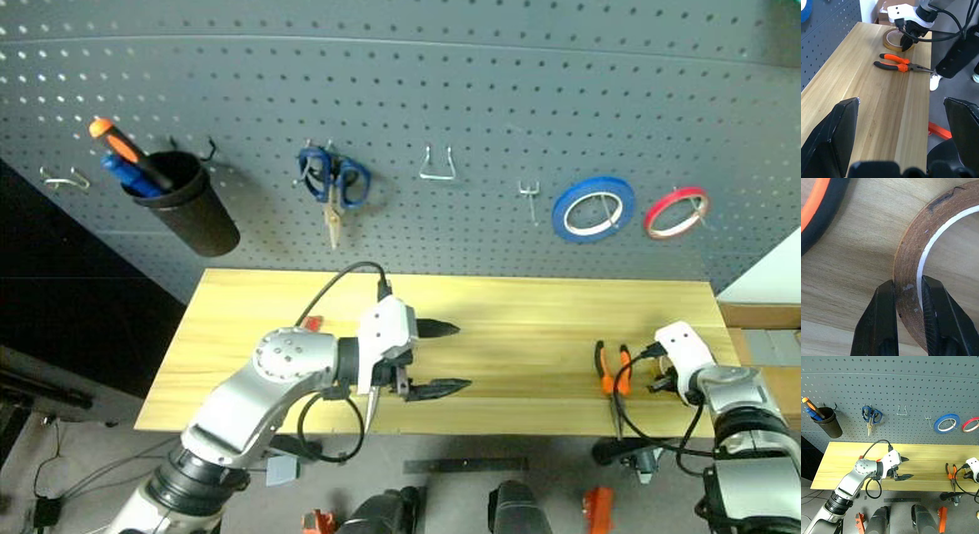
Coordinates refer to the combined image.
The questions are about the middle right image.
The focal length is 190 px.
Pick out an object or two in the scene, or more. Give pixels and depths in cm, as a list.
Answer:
- yellow-tan tape (971,272): 12.0 cm

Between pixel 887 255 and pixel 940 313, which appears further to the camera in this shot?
pixel 887 255

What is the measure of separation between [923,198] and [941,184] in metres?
0.013

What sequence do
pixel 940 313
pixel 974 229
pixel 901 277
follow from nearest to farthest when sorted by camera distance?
1. pixel 940 313
2. pixel 901 277
3. pixel 974 229

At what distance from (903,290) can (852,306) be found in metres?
0.034

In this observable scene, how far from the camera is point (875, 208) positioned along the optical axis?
9.9cm

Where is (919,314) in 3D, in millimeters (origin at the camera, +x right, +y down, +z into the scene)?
(15, 25, 98)

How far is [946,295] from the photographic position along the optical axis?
0.079m

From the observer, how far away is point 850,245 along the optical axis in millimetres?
101

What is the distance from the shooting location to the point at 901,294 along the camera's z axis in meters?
0.094

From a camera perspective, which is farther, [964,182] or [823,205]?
[964,182]

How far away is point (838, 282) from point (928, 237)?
0.177ft

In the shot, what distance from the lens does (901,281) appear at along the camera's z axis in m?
0.093

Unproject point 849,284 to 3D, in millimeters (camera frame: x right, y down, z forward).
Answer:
(-22, 10, 105)

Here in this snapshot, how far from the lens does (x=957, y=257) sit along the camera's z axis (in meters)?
0.116

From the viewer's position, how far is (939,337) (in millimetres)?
64

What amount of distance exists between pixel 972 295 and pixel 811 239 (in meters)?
0.103

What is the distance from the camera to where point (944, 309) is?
7.2 cm
